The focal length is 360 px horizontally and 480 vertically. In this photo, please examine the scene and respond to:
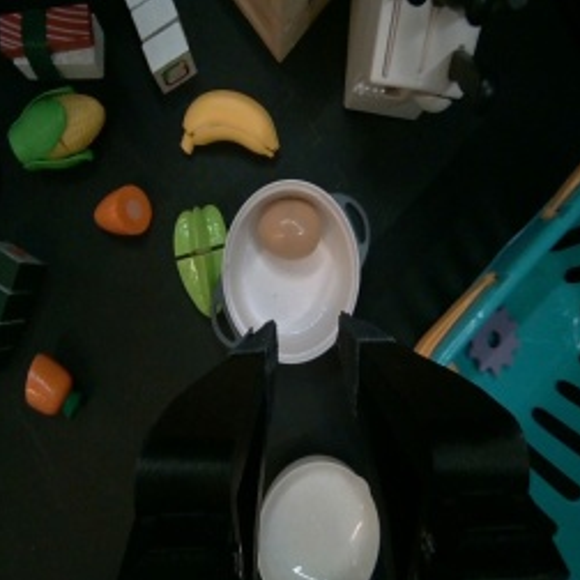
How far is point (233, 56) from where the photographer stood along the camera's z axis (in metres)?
0.358

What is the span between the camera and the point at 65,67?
1.091 ft

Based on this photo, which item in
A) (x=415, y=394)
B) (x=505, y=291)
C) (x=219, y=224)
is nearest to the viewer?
(x=415, y=394)

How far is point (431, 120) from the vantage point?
36.6 centimetres

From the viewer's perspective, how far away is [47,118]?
0.314m

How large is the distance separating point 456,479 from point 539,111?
0.410 metres

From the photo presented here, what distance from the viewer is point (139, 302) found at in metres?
0.354

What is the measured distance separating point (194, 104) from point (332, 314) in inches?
7.57

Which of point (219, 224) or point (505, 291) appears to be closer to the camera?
point (505, 291)

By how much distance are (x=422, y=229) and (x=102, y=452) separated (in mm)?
360

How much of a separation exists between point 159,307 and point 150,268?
0.030 meters

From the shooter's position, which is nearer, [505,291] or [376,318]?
[505,291]

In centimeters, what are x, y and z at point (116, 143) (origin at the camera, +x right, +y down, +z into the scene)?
(-17.1, -10.8, 35.3)

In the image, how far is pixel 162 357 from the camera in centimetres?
35.5

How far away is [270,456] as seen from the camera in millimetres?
360

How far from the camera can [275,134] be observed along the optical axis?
1.116ft

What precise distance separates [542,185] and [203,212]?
0.343 m

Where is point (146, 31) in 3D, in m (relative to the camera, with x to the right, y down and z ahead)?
(-0.126, -0.170, 0.315)

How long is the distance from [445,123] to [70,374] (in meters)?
0.419

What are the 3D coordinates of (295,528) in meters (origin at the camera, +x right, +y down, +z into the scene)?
(0.006, 0.175, 0.353)

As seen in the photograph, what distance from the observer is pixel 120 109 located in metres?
0.354

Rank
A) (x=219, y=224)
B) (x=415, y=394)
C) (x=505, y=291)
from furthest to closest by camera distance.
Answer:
(x=219, y=224) → (x=505, y=291) → (x=415, y=394)

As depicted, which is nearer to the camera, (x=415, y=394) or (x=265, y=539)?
(x=415, y=394)
